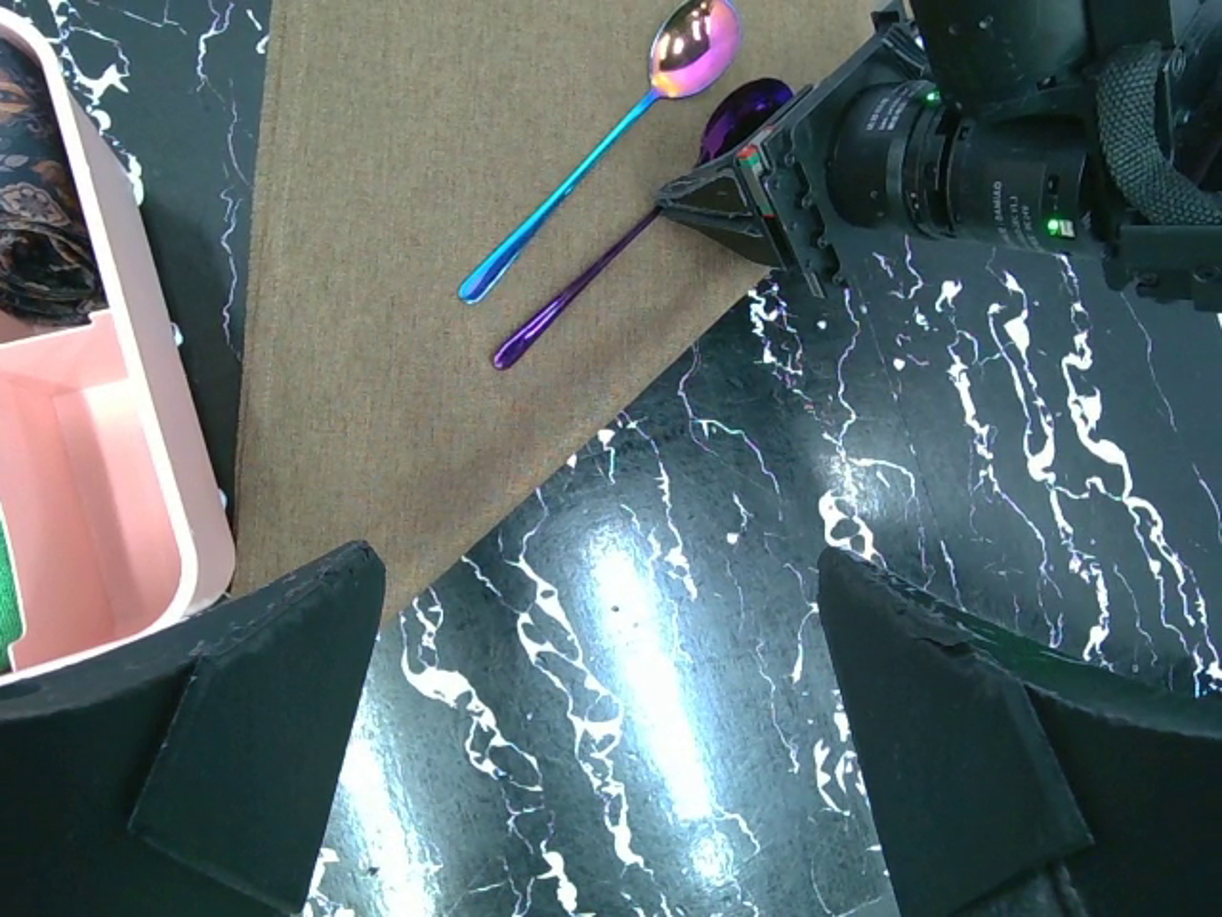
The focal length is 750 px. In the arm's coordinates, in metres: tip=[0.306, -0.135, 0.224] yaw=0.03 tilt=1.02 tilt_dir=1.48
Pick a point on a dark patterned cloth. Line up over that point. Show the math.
Dark patterned cloth: pixel (48, 268)
Spot straight below the gripper: (520, 568)
Offset right in the image ≈ -0.197 m
Offset up in the image ≈ 0.116 m
Image right, in the arm's axes = (cos(yaw), sin(yaw)) = (cos(0.03), sin(0.03)) = (1.000, 0.030)
Image up, in the arm's axes = (-sin(yaw), cos(yaw)) = (-0.030, 1.000)
Move = offset right × image right + offset up × image up = -0.197 × (1.000, 0.030) + 0.116 × (-0.030, 1.000) = (-0.200, 0.110) m
New position = tip + move = (0.306, -0.135) + (-0.200, 0.110) = (0.106, -0.025) m
Distance to move = √((-0.200)² + 0.110²) = 0.228 m
Lined up before moving (within 0.02 m)? 0.228 ≥ 0.02, so no
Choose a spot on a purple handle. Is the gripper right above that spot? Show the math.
Purple handle: pixel (510, 352)
Spot straight below the gripper: (520, 568)
Offset right in the image ≈ -0.009 m
Offset up in the image ≈ 0.104 m
Image right, in the arm's axes = (cos(yaw), sin(yaw)) = (cos(0.03), sin(0.03)) = (1.000, 0.030)
Image up, in the arm's axes = (-sin(yaw), cos(yaw)) = (-0.030, 1.000)
Move = offset right × image right + offset up × image up = -0.009 × (1.000, 0.030) + 0.104 × (-0.030, 1.000) = (-0.012, 0.104) m
New position = tip + move = (0.306, -0.135) + (-0.012, 0.104) = (0.294, -0.031) m
Distance to move = √((-0.012)² + 0.104²) = 0.105 m
Lined up (within 0.02 m)? 0.105 ≥ 0.02, so no
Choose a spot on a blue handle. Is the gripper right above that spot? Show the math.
Blue handle: pixel (489, 272)
Spot straight below the gripper: (520, 568)
Offset right in the image ≈ -0.021 m
Offset up in the image ≈ 0.145 m
Image right, in the arm's axes = (cos(yaw), sin(yaw)) = (cos(0.03), sin(0.03)) = (1.000, 0.030)
Image up, in the arm's axes = (-sin(yaw), cos(yaw)) = (-0.030, 1.000)
Move = offset right × image right + offset up × image up = -0.021 × (1.000, 0.030) + 0.145 × (-0.030, 1.000) = (-0.025, 0.144) m
New position = tip + move = (0.306, -0.135) + (-0.025, 0.144) = (0.281, 0.009) m
Distance to move = √((-0.025)² + 0.144²) = 0.146 m
Lined up (within 0.02 m)? 0.146 ≥ 0.02, so no
